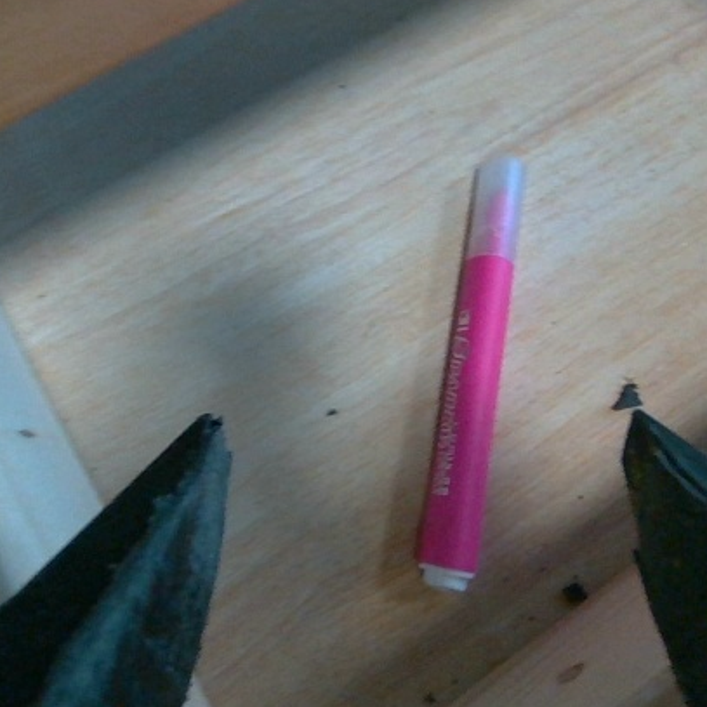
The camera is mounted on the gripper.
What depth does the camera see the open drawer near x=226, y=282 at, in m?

Somewhere near 0.225 metres.

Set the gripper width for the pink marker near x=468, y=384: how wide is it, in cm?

Approximately 1.7 centimetres.

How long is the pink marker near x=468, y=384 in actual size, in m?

Best guess, 0.136 metres.

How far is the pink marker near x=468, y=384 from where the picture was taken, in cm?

Somewhere near 20.5 centimetres.

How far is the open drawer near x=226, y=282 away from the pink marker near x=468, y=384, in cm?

Somewhere around 8.3 centimetres.

